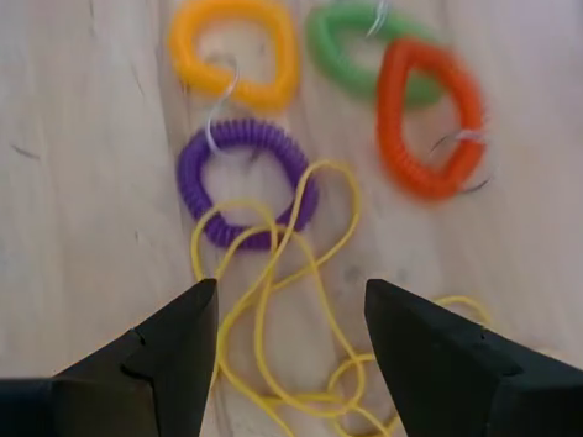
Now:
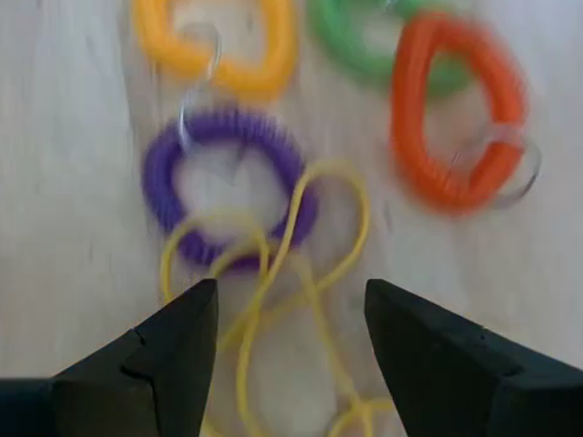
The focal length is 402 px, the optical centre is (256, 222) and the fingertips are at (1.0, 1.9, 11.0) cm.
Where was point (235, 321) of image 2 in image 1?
[251, 289]
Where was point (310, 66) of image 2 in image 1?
[311, 84]
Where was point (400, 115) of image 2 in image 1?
[384, 121]
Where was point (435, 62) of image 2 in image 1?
[411, 79]
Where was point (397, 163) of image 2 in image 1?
[381, 160]
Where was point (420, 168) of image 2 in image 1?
[401, 164]
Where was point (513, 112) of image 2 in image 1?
[477, 119]
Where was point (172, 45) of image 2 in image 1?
[199, 70]
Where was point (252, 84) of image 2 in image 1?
[264, 99]
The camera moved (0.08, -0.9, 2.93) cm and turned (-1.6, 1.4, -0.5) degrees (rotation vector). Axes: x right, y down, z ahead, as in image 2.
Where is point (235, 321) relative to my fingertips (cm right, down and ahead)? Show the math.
Same point in image 1: (251, 289)
Lens distortion: small
Without the rotation = (251, 289) rotated by (1.6, -1.4, 0.5) degrees = (241, 277)
Parallax in y = 277 − 321 = -44 px
Pixels from centre = 277 − 222 = 55 px
Depth = (focal length × move down − pixels from centre × move ahead) / parallax = (402 × (-0.9) − 55 × 2.93) / (-44) = (-361.8 − 161.15) / (-44) = -522.95 / (-44) = 11.9 cm
Right of the camera = (x − centre x) × depth / focal length = (235 − 256) × 11.9 / 402 = -0.6 cm
Down from the camera = (y − centre y) × depth / focal length = (321 − 222) × 11.9 / 402 = 2.9 cm
Offset = (right, down, depth) − fingertips = (-0.6, 2.9, 11.9) − (1.0, 1.9, 11.0) = (-1.6, 1.0, 0.9) cm
Between the fingers? maybe
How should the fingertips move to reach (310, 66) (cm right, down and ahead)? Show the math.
Same point in image 1: (311, 84)
Lens distortion: small
Without the rotation = (311, 84) rotated by (1.6, -1.4, 0.5) degrees = (303, 72)
Parallax in x = 303 − 310 = -7 px, too small to triangulate
Estimated depth ≈ 12.9 cm
Right of the camera = (x − centre x) × depth / focal length = (310 − 256) × 12.9 / 402 = 1.7 cm
Down from the camera = (y − centre y) × depth / focal length = (66 − 222) × 12.9 / 402 = -5.0 cm
Offset = (right, down, depth) − fingertips = (1.7, -5.0, 12.9) − (1.0, 1.9, 11.0) = (0.7, -6.9, 1.9) cm
Between the fingers? no
